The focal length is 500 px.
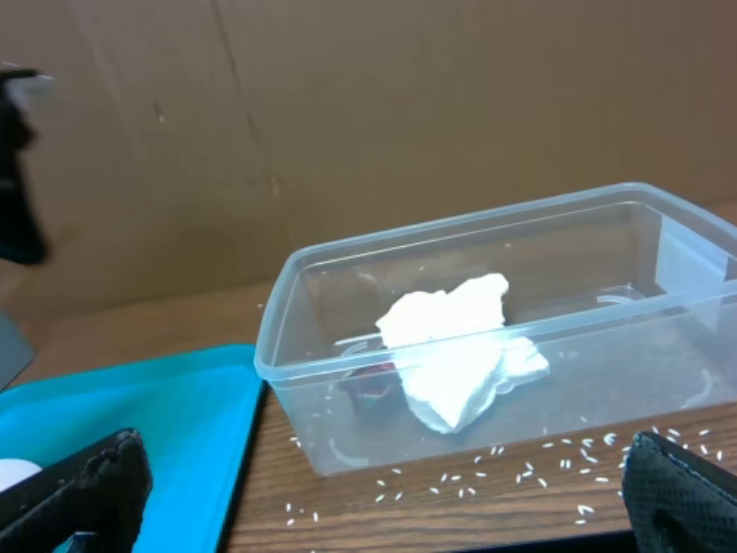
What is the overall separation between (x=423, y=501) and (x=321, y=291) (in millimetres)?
208

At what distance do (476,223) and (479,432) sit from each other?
0.186 meters

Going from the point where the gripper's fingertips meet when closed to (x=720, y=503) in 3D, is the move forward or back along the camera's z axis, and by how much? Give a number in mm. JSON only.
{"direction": "back", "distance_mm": 28}

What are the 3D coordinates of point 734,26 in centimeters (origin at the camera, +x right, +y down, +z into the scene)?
(38.3, -26.1, 50.2)

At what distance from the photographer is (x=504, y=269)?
452 millimetres

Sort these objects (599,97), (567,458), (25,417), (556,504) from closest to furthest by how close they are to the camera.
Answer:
(556,504) < (567,458) < (25,417) < (599,97)

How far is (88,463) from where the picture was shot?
0.079m

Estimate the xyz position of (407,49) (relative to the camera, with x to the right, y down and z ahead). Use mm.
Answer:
(42, -242, 529)

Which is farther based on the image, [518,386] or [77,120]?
[77,120]

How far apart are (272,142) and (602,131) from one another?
1.247 ft

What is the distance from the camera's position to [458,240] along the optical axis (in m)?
0.437

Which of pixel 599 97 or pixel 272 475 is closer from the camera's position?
pixel 272 475

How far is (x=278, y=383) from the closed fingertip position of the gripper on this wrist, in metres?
0.208

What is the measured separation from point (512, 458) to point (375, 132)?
0.389 m

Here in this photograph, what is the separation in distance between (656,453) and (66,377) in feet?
1.808

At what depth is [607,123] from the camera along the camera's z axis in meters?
0.554

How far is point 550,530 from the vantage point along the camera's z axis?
0.267m

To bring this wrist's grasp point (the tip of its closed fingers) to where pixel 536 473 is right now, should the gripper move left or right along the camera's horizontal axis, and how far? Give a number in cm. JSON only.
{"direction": "right", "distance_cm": 10.0}

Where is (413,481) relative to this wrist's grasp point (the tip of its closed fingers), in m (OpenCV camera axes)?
(0.027, 0.097, 0.224)

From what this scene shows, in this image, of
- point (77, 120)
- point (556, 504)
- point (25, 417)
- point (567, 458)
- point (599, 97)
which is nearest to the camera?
point (556, 504)

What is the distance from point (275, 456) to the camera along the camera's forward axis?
0.367m

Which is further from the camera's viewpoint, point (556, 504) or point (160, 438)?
point (160, 438)

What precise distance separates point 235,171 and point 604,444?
48.4 centimetres

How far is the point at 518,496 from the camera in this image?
291 mm

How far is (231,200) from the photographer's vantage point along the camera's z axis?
618mm

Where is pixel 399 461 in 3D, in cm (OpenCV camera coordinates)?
(2.1, 12.4, 33.3)

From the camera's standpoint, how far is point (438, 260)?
44.7 cm
